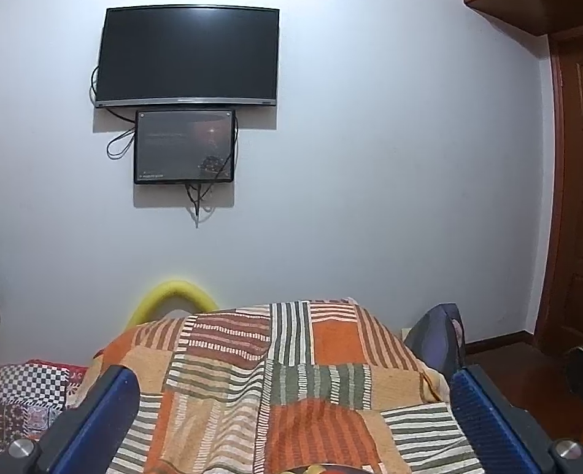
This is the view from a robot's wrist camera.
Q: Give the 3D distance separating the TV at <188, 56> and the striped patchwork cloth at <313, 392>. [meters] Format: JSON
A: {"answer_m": 1.28}
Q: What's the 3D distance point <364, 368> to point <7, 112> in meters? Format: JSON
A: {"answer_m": 1.65}
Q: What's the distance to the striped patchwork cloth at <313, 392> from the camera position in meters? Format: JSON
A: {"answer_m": 0.63}
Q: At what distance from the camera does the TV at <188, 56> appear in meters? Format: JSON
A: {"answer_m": 1.32}
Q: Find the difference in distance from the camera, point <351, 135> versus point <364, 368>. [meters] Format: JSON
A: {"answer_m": 0.88}
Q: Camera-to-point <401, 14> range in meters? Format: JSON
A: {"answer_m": 1.57}
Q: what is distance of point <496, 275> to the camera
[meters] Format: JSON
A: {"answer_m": 1.95}
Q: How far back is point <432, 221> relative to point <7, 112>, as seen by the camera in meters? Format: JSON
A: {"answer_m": 0.57}
